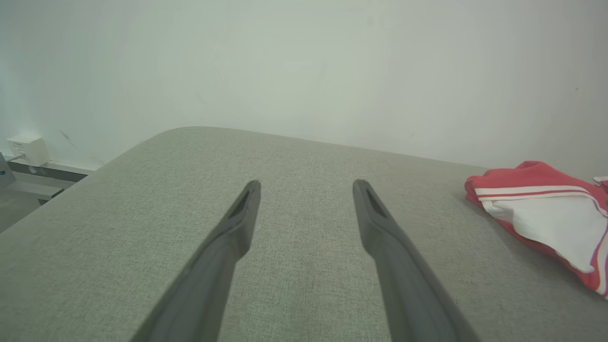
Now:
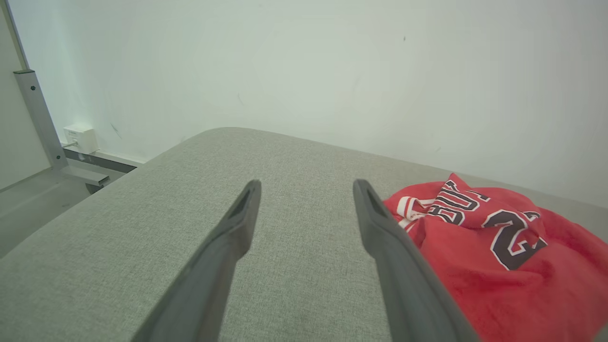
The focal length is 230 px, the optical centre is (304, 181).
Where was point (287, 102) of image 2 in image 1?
[252, 95]
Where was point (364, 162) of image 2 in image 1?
[334, 156]
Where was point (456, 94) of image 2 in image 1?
[425, 79]
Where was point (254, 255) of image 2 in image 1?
hidden
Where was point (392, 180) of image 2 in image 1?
[362, 173]
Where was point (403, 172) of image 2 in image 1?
[375, 163]
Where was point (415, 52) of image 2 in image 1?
[381, 36]
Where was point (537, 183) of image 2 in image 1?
[508, 163]
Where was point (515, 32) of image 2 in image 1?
[480, 11]
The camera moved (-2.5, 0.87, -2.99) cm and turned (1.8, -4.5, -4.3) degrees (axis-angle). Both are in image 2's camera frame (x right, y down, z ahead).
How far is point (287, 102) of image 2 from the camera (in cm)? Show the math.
Same point in image 1: (252, 95)
Lens distortion: small
Corrected for the turn = (252, 95) rotated by (-1.8, 4.5, 4.3) degrees = (277, 101)
Disparity in x = 277 - 287 = -10 px
Pixels from centre = 277 - 304 = -27 px
Depth = (focal length · move right - pixels from centre · move ahead) / disparity = (230 · (-2.5) - (-27) · (-2.99)) / (-10) = (-575 - 80.73) / (-10) = -655.73 / (-10) = 65.6 cm
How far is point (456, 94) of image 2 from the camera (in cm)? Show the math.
Same point in image 1: (425, 79)
Lens distortion: small
Corrected for the turn = (425, 79) rotated by (-1.8, 4.5, 4.3) degrees = (455, 93)
Disparity in x = 455 - 456 = -1 px, too small to triangulate
Estimated depth ≈ 57.5 cm
